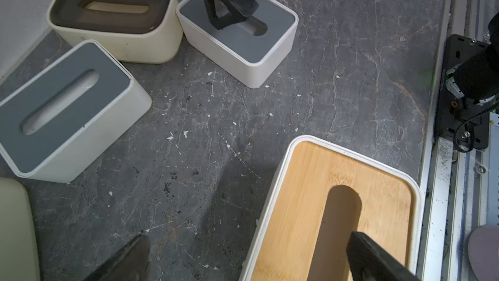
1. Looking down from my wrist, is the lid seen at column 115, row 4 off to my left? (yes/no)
yes
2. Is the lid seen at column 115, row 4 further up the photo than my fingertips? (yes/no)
Yes.
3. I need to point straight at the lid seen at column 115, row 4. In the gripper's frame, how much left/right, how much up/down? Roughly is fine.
It's 22 cm to the left and 11 cm up in the gripper's frame.
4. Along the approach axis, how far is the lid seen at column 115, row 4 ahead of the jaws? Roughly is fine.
It's 33 cm.
